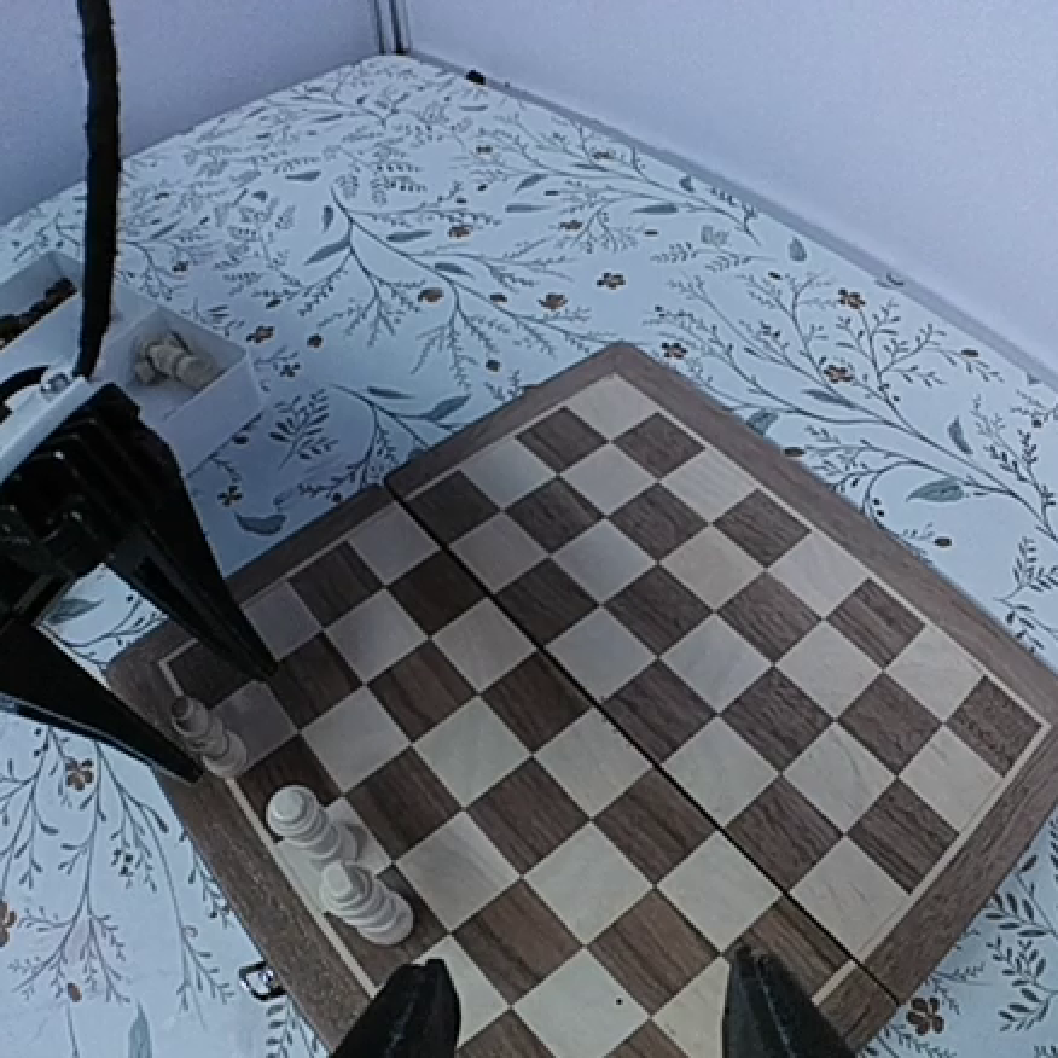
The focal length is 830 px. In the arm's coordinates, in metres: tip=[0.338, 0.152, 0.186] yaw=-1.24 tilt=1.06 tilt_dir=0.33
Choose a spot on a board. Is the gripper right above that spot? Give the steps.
Board: at (631, 706)
Spot straight below the gripper: (585, 1050)
Gap right in the image: about 0.018 m
Gap up in the image: about 0.117 m
Image right, in the arm's axes = (cos(yaw), sin(yaw)) = (cos(-1.24), sin(-1.24)) = (0.325, -0.946)
Image up, in the arm's axes = (-sin(yaw), cos(yaw)) = (0.946, 0.325)
Move = gap right * image right + gap up * image up = 0.018 * (0.325, -0.946) + 0.117 * (0.946, 0.325) = (0.117, 0.021) m
New position = tip + move = (0.338, 0.152) + (0.117, 0.021) = (0.455, 0.173) m
Length of the move = sqrt(0.117^2 + 0.021^2) = 0.119 m
Lined up (within 0.02 m)? 0.119 >= 0.02, so no
